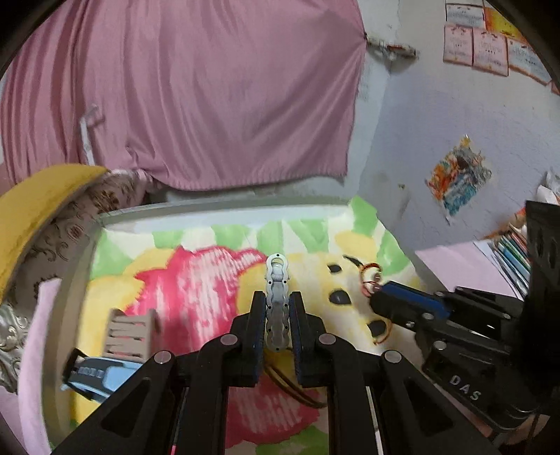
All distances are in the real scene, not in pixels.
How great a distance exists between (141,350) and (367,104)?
149.1 cm

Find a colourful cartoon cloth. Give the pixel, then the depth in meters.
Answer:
(196,280), 0.184 meters

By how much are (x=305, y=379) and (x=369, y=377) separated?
0.02 metres

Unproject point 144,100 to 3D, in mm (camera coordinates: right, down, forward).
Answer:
(-679, -737, 765)

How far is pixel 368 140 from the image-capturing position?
1.23m

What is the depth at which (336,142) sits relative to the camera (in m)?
1.18

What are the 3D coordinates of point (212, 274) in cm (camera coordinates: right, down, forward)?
(-6.0, 2.8, 19.3)

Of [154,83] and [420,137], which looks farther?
[420,137]

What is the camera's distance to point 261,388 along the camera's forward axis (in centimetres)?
12.0

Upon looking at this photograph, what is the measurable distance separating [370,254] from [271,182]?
109.4cm

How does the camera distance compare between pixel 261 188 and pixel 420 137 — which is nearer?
pixel 420 137

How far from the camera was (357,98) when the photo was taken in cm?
102.6

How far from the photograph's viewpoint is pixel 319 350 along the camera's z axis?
7.4cm

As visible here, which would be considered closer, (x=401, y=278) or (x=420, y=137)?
(x=401, y=278)

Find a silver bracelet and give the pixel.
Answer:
(277,300)

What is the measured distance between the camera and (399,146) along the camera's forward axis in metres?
1.03

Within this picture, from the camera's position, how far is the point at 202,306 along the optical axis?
0.16 m

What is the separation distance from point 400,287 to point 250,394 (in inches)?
5.16

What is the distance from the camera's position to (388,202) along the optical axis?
119.8cm

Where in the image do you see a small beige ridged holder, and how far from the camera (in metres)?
(129,334), 0.086 metres
